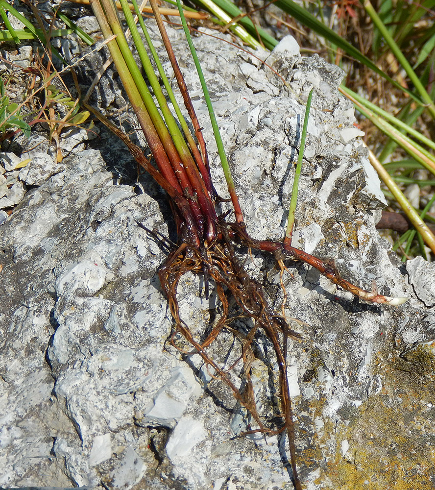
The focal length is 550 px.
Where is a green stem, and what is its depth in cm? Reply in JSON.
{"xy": [297, 174], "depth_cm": 23.7}
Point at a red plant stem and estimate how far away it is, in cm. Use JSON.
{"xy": [309, 260], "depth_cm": 23.0}
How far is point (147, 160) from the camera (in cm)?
23.7
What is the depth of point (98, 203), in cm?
24.5
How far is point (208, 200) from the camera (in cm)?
23.3
